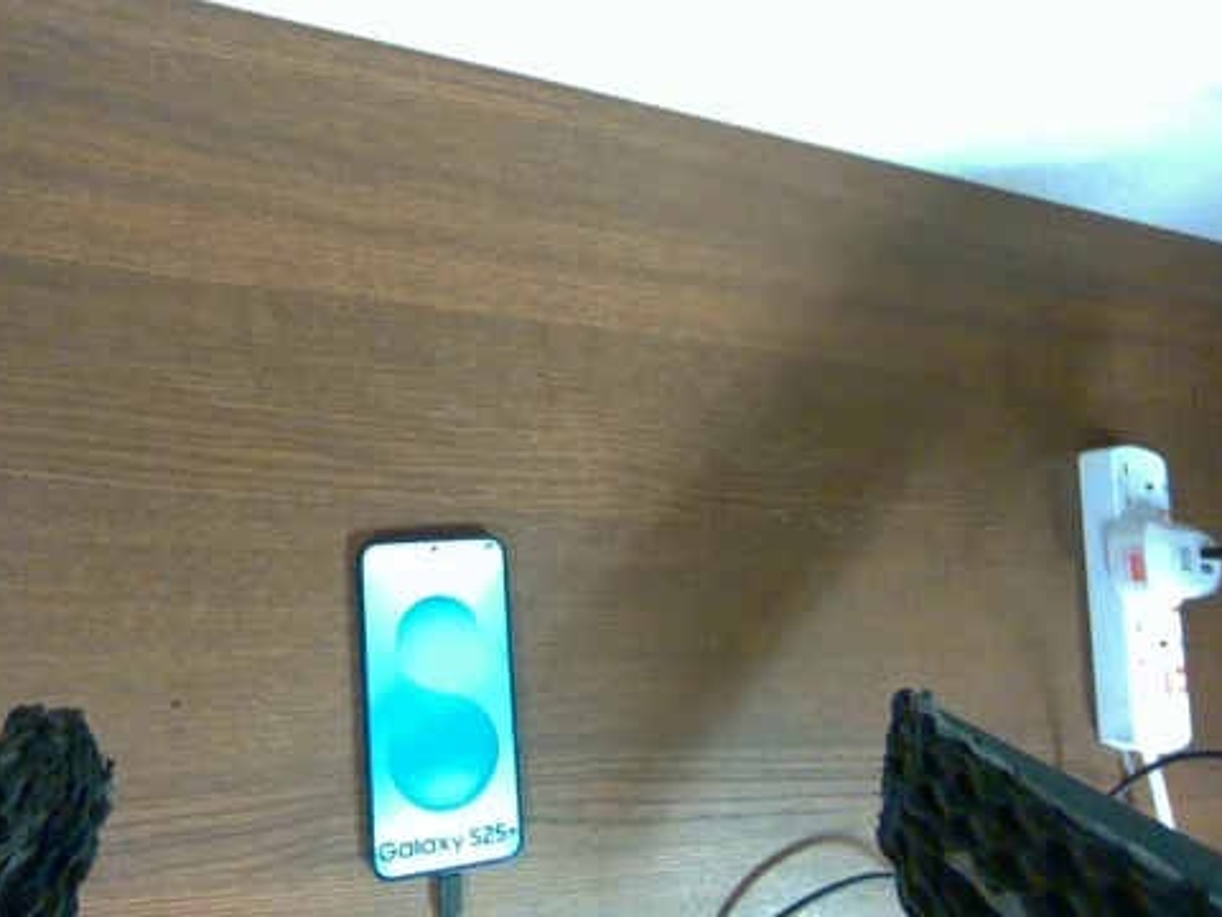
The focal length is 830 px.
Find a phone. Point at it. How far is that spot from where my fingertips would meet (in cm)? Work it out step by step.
Where the fingertips would meet: pixel (489, 753), depth ~ 9.5 cm
Phone: pixel (436, 625), depth ~ 40.8 cm
Forward = object depth - fingertip depth = 40.8 - 9.5 = 31.3 cm
Right of the fingertips ~ -2.9 cm
Down from the fingertips ~ 4.7 cm
Total distance = sqrt(forward**2 + right**2 + down**2) = sqrt(31.3**2 + (-2.9)**2 + 4.7**2) = 31.8 cm
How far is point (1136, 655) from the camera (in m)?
0.556
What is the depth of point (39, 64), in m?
0.390
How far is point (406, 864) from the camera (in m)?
0.388
